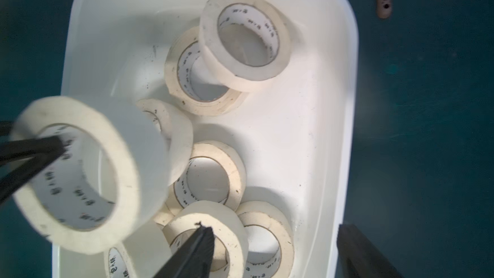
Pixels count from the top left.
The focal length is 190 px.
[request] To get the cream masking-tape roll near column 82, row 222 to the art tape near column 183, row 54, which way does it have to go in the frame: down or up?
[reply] Up.
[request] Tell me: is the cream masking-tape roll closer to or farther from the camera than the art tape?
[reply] Closer.
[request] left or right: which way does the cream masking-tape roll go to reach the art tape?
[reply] Right.
